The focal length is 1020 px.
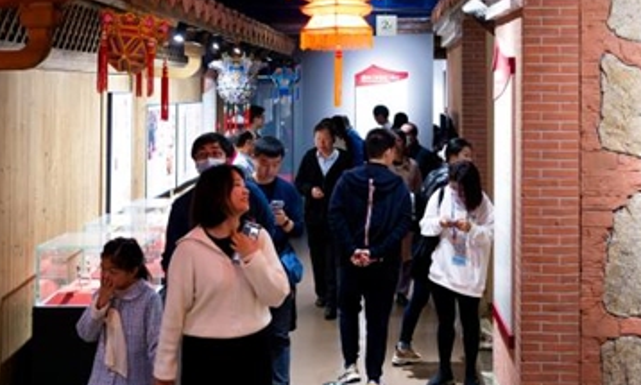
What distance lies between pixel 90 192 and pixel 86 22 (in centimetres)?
154

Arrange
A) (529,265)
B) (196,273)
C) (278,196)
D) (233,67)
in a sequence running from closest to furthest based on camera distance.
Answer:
(196,273)
(529,265)
(278,196)
(233,67)

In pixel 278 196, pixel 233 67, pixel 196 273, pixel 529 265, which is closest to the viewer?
pixel 196 273

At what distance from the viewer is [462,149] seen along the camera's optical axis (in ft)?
29.0

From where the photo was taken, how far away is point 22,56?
19.6ft

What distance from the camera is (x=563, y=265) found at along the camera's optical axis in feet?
20.4

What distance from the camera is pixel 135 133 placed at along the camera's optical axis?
10.8 metres

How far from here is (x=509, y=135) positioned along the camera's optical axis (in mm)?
7068

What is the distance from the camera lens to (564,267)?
20.4 ft

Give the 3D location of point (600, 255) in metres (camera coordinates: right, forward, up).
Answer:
(1.73, 6.20, -0.39)

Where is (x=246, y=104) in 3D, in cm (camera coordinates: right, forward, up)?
(-107, 1499, 129)

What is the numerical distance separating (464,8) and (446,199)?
162 cm

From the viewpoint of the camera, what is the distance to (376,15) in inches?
720

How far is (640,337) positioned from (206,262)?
109 inches

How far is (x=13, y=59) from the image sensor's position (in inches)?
236

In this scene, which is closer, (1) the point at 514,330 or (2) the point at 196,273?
(2) the point at 196,273

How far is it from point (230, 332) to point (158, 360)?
412 millimetres

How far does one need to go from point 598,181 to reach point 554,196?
29cm

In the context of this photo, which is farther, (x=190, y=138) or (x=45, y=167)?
(x=190, y=138)

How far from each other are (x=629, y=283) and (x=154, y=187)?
22.1 feet

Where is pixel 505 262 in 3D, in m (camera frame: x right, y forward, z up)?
(1.33, 7.25, -0.50)

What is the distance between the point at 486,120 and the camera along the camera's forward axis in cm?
1188

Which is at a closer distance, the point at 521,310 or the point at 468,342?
the point at 521,310
